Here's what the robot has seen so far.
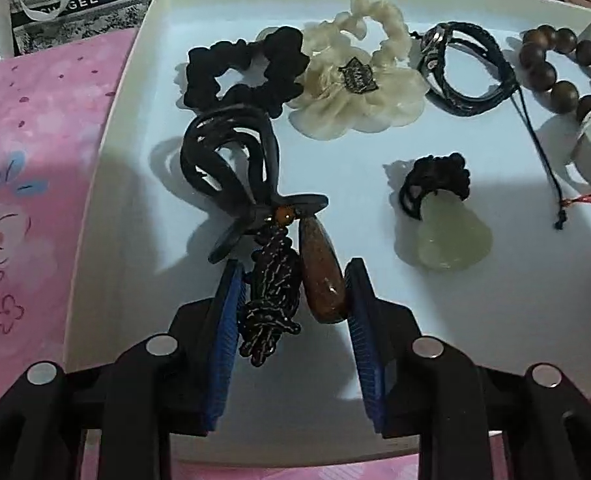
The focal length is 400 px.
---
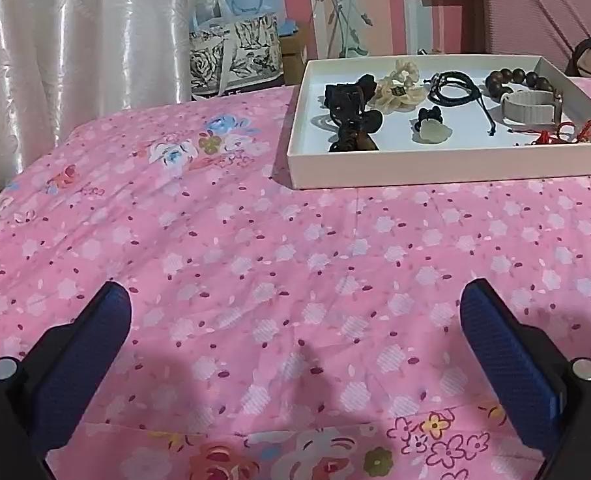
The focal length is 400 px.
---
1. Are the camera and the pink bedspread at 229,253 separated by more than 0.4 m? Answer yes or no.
no
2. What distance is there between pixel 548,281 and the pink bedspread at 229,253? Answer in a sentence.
The straight-line distance between pixel 548,281 and the pink bedspread at 229,253 is 0.219 m.
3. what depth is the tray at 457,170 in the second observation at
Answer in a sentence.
From the look of it, the tray at 457,170 in the second observation is 0.305 m from the camera.
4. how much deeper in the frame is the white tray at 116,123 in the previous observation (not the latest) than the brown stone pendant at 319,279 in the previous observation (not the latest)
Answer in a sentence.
The front-to-back separation from the brown stone pendant at 319,279 in the previous observation (not the latest) back to the white tray at 116,123 in the previous observation (not the latest) is 0.034 m.
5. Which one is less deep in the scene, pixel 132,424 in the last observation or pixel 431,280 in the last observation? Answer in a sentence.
Checking pixel 132,424 in the last observation against pixel 431,280 in the last observation, the one with less depth is pixel 132,424 in the last observation.
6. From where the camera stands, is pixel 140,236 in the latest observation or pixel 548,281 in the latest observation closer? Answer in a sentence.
Between pixel 140,236 in the latest observation and pixel 548,281 in the latest observation, the lens is nearest to pixel 548,281 in the latest observation.
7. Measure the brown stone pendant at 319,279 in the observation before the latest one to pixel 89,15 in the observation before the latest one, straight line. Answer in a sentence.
The real-world distance between the brown stone pendant at 319,279 in the observation before the latest one and pixel 89,15 in the observation before the latest one is approximately 0.577 m.
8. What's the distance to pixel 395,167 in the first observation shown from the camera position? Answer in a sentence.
The depth of pixel 395,167 in the first observation shown is 0.175 m.
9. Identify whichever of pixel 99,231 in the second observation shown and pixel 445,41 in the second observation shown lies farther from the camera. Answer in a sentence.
Looking at pixel 99,231 in the second observation shown and pixel 445,41 in the second observation shown, the one further back is pixel 445,41 in the second observation shown.
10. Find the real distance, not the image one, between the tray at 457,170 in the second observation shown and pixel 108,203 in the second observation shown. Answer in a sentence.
The estimated distance from pixel 108,203 in the second observation shown to the tray at 457,170 in the second observation shown is 0.301 m.
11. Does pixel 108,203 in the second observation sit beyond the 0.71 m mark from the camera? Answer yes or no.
no
